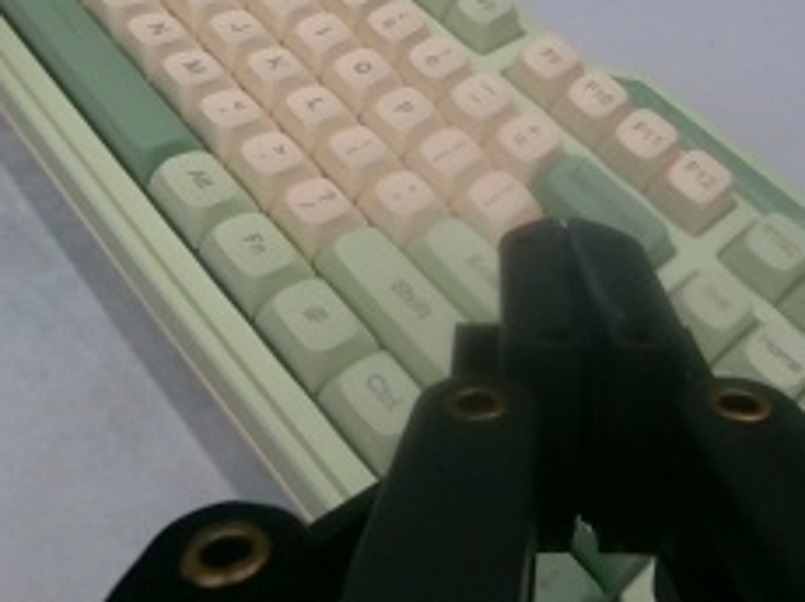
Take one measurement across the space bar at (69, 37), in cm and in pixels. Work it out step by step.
Real span: about 1.7 cm
Endpoints: (43, 59), (92, 20)
Span in pixels = sqrt((92 - 43)^2 + (59 - 20)^2) = 63 px
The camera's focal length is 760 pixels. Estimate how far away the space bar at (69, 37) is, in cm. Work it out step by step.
Distance = focal length * real span / span in pixels = 760 * 1.7 / 63 = 20.5 cm
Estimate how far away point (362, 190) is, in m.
0.19
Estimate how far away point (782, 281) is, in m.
0.19
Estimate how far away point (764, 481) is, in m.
0.06
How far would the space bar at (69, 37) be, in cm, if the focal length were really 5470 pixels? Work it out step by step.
Distance = focal length * real span / span in pixels = 5470 * 1.7 / 63 = 147.6 cm
